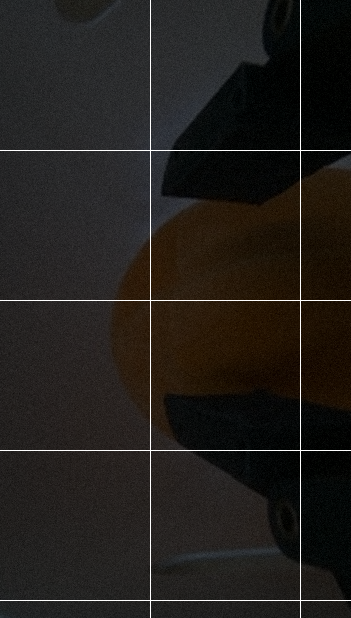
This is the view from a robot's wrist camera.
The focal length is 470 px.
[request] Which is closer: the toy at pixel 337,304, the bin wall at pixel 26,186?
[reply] the toy
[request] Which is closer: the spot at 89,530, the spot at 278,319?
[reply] the spot at 278,319
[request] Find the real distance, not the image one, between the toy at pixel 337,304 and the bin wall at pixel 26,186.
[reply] 0.191 m
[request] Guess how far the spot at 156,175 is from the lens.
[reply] 0.306 m
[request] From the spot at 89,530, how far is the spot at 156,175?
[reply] 0.214 m
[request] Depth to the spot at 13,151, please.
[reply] 0.238 m
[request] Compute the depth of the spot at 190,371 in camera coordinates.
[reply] 0.099 m
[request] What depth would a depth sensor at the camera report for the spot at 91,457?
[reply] 0.211 m
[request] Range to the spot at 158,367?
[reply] 0.112 m
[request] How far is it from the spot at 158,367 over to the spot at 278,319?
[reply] 0.034 m
